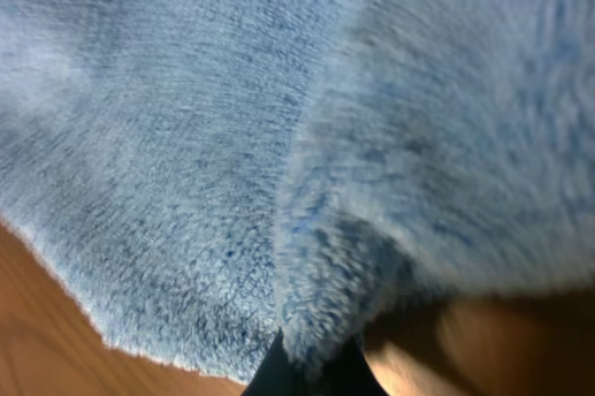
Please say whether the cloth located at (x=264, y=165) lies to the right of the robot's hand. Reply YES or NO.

NO.

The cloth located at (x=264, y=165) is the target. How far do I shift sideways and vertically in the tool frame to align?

Left: 14 mm, up: 34 mm.

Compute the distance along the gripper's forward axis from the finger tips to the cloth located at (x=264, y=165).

41 mm.

